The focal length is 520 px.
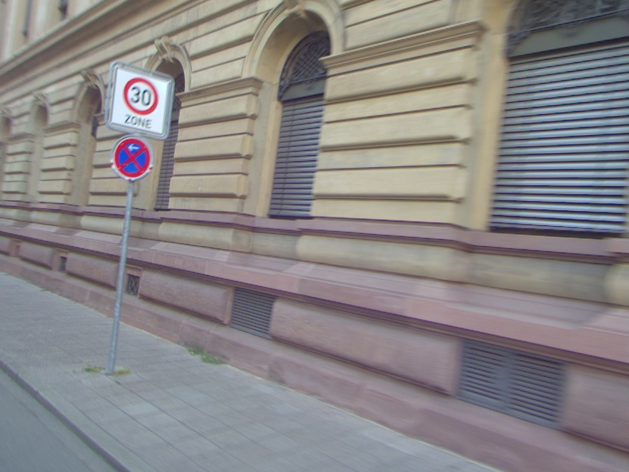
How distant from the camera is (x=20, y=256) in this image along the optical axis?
13.3 metres

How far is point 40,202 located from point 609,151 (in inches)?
548

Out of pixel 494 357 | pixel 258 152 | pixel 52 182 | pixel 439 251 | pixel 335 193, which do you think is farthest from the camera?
pixel 52 182

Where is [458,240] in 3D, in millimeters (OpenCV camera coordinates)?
(1310, 40, 4815)

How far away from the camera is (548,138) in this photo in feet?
15.8

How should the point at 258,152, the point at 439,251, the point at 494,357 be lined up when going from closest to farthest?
the point at 494,357 < the point at 439,251 < the point at 258,152

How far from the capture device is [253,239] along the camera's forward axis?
7241mm

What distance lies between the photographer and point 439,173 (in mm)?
4953

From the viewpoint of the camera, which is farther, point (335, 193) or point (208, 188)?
point (208, 188)

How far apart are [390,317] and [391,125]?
188 centimetres

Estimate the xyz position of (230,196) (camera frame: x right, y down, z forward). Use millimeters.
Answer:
(-1187, -537, 7333)

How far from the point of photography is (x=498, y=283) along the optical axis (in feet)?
15.8

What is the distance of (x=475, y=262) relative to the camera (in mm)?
4977

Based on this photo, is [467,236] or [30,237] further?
[30,237]

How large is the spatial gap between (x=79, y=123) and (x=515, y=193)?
33.4 ft

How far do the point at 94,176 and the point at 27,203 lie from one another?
4751mm

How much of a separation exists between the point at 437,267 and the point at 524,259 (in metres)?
0.74

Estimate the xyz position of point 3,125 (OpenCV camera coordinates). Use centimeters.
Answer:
(-988, -337, 1638)

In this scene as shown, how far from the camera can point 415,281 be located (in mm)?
4952

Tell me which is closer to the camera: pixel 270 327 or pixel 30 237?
pixel 270 327

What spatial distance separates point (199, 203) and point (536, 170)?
4.77 meters

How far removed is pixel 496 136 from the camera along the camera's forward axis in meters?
5.11

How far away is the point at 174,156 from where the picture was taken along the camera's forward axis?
943 cm
